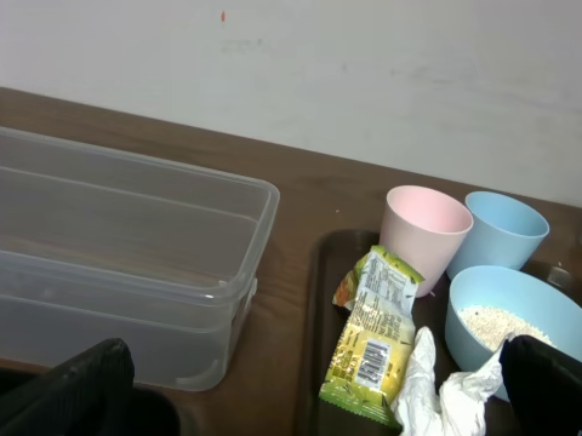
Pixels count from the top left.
Tell me how far it is between pixel [508, 114] and pixel [338, 280].
[A] 229 millimetres [B] 84 millimetres [C] 377 millimetres [D] 139 millimetres
=> C
Tell me how far it is between pixel [218, 227] and pixel [431, 224].
[A] 188 millimetres [B] 94 millimetres
=> A
Tell me how far it is between pixel [10, 139] and pixel [318, 214].
[A] 74 millimetres [B] 584 millimetres [C] 293 millimetres [D] 147 millimetres
=> C
Please report the distance between the lens and pixel [338, 280].
[A] 366 millimetres [B] 73 millimetres [C] 125 millimetres [D] 214 millimetres
=> A
Pixel [218, 227]: less than 460 millimetres from camera?
[A] No [B] Yes
=> B
